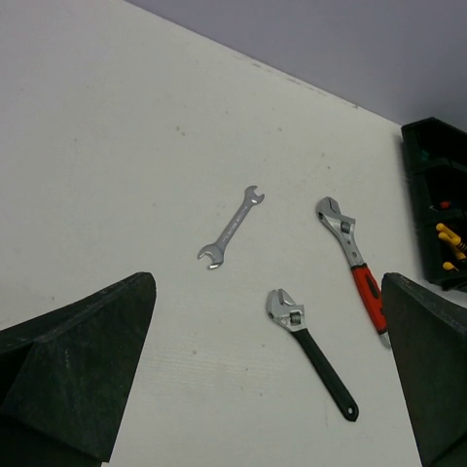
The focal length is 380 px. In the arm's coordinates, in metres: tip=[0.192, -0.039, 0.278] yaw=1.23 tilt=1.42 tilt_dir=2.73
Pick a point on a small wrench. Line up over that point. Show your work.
Small wrench: pixel (214, 250)
Where the gripper would land: (141, 386)
Offset right in the image ≈ 0.060 m
Offset up in the image ≈ 0.169 m
Image right, in the arm's axes = (cos(yaw), sin(yaw)) = (cos(1.23), sin(1.23)) = (0.334, 0.942)
Image up, in the arm's axes = (-sin(yaw), cos(yaw)) = (-0.942, 0.334)
Move = offset right × image right + offset up × image up = 0.060 × (0.334, 0.942) + 0.169 × (-0.942, 0.334) = (-0.139, 0.113) m
Target = tip + move = (0.192, -0.039) + (-0.139, 0.113) = (0.053, 0.074) m
Length of the move = √((-0.139)² + 0.113²) = 0.179 m
Lined up to begin with (within 0.02 m)? 0.179 ≥ 0.02, so no
